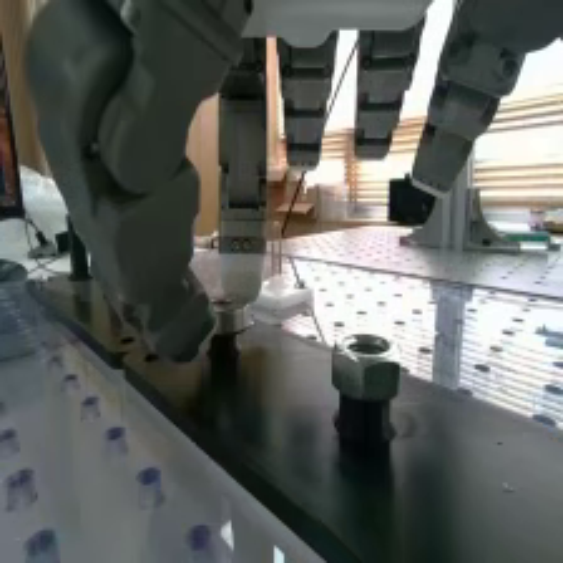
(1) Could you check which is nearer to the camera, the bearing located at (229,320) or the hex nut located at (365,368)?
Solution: The hex nut
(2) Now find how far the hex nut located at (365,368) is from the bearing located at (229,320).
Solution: Approximately 6.5 cm
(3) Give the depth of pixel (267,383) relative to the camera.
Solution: Approximately 12.5 cm
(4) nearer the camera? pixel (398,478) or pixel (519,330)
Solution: Pixel (398,478)
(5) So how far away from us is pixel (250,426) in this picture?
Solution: Approximately 10.1 cm
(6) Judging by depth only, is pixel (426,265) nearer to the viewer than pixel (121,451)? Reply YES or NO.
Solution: NO
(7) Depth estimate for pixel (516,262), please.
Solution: Approximately 36.2 cm
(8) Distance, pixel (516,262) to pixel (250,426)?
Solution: Approximately 36.8 cm
